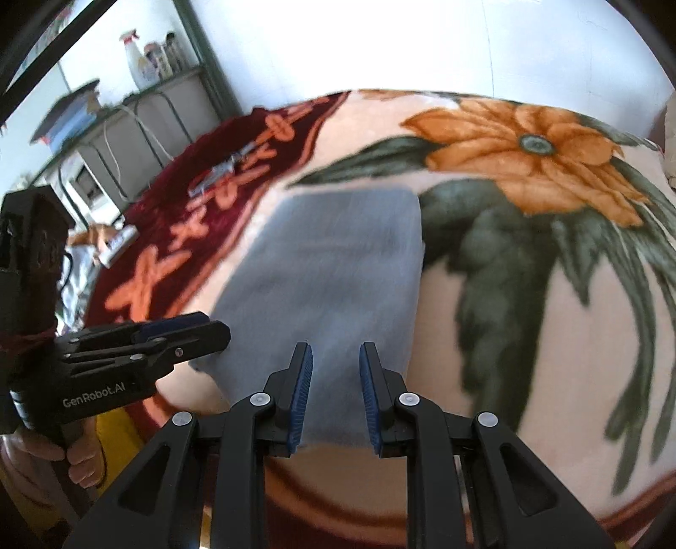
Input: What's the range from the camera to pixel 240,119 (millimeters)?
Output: Close to 618 mm.
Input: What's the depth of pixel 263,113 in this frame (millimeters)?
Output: Around 617 mm.
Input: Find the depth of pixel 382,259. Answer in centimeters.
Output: It's 18.1 cm away.
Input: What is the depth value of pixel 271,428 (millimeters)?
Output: It's roughly 68 mm from the lens.
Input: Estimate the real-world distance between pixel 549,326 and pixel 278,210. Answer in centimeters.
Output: I'd say 26.9 cm.
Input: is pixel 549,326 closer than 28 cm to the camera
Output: Yes.
